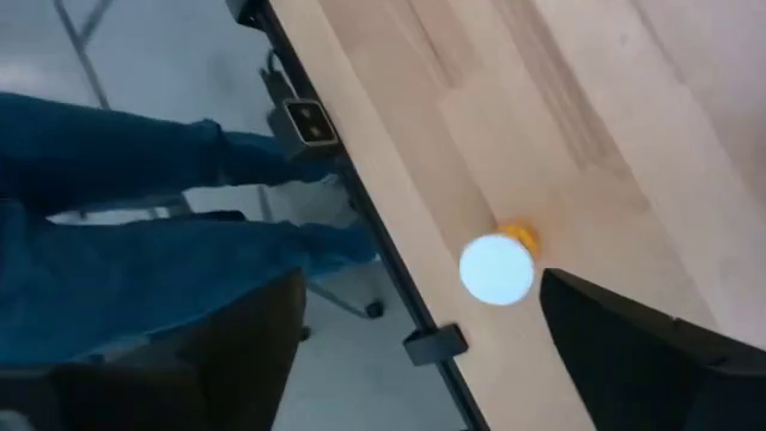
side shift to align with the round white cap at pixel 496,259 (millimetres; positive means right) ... +59
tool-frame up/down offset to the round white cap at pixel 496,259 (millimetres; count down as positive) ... +53
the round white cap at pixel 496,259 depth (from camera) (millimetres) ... 241
